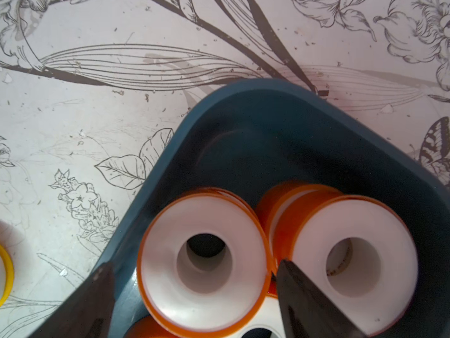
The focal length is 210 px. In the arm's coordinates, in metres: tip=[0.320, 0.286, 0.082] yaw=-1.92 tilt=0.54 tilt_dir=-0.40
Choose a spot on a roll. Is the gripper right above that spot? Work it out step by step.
Roll: pixel (202, 295)
Spot straight below the gripper: (194, 231)
Offset right in the picture: about 0.004 m
Offset up in the picture: about -0.019 m
Picture right, in the arm's axes = (cos(yaw), sin(yaw)) = (cos(-1.92), sin(-1.92)) = (-0.342, -0.940)
Picture up, in the arm's axes = (-sin(yaw), cos(yaw)) = (0.940, -0.342)
Move = offset right * picture right + offset up * picture up = 0.004 * (-0.342, -0.940) + (-0.019) * (0.940, -0.342) = (-0.019, 0.003) m
Target = tip + move = (0.320, 0.286) + (-0.019, 0.003) = (0.301, 0.289) m
Length of the move = sqrt((-0.019)^2 + 0.003^2) = 0.019 m
Lined up (within 0.02 m)? 0.019 < 0.02, so yes
